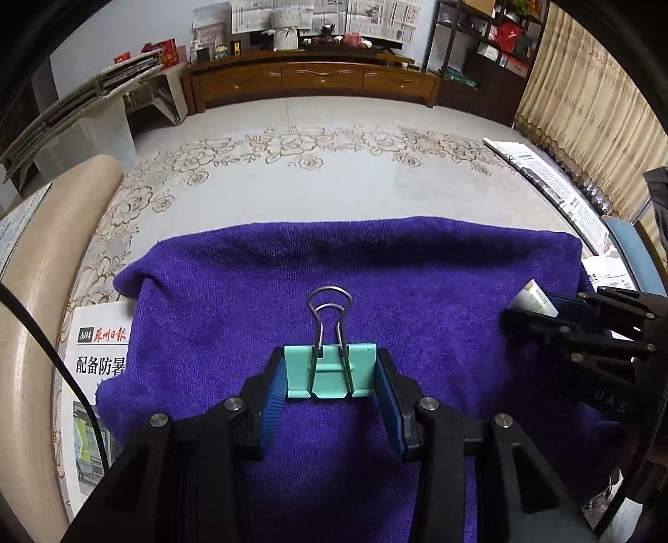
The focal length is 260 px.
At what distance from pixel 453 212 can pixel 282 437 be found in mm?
222

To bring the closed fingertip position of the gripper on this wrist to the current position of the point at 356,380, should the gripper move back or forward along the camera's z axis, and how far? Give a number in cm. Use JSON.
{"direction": "back", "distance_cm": 1.9}

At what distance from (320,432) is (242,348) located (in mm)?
59

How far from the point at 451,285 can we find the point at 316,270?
0.090m

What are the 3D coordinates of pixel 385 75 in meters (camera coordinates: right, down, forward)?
(0.393, -1.522, 1.310)

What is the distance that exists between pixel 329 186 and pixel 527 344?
0.204 meters

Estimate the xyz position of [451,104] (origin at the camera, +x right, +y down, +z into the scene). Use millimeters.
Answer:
(1030, -1584, 1574)

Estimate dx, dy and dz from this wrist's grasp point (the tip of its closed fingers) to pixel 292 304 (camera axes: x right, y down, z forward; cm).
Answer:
(-2.1, -2.7, 1.3)

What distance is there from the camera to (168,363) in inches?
4.15

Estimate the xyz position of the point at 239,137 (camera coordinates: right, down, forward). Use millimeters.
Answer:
(-113, -190, 262)

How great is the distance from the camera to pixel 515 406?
11.7 cm

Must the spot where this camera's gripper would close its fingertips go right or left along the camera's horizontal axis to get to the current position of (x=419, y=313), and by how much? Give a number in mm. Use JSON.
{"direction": "right", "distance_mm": 54}

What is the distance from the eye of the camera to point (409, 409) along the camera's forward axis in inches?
2.81

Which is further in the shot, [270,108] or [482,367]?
[270,108]

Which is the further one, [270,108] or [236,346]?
[270,108]

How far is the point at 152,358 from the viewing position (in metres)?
0.098

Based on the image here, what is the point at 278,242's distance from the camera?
13.5cm

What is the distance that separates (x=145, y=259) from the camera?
4.41 inches

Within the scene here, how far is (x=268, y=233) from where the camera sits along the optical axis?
13.3cm

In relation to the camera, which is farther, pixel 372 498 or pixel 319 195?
pixel 319 195

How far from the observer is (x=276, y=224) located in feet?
0.443

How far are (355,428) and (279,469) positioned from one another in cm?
4.3

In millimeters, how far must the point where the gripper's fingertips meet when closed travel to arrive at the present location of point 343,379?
20

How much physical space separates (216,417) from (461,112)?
253.1cm

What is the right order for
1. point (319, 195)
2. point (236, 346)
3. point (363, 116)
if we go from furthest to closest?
1. point (363, 116)
2. point (319, 195)
3. point (236, 346)

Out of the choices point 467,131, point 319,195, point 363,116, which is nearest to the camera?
point 319,195

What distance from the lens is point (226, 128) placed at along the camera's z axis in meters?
1.132
